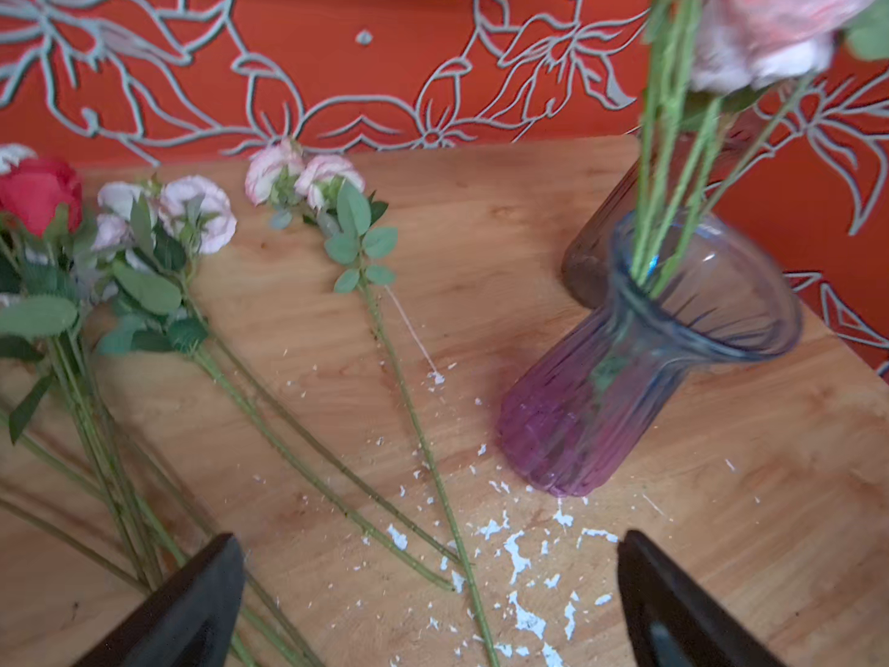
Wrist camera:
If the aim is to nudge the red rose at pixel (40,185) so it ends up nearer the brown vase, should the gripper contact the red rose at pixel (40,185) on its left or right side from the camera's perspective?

left

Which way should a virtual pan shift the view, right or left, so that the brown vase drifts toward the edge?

left

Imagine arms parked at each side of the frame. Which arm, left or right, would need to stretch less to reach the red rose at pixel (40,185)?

left

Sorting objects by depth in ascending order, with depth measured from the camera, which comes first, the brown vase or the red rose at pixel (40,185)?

the red rose

